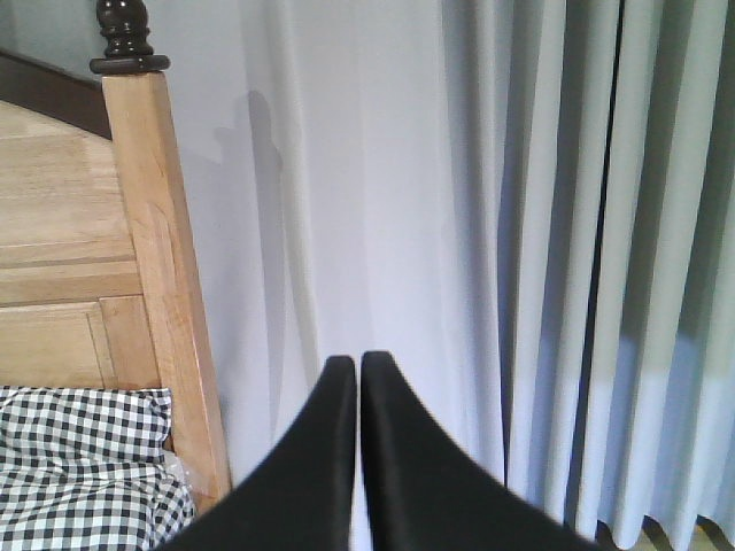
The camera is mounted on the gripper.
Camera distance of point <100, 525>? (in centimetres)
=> About 66.4 cm from the camera.
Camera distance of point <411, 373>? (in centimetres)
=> About 93.2 cm from the camera.
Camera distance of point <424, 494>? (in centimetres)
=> About 7.0 cm from the camera.
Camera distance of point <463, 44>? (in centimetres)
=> About 89.0 cm from the camera.
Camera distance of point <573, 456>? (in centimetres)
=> About 114.8 cm from the camera.
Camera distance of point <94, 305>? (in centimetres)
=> About 80.3 cm from the camera.
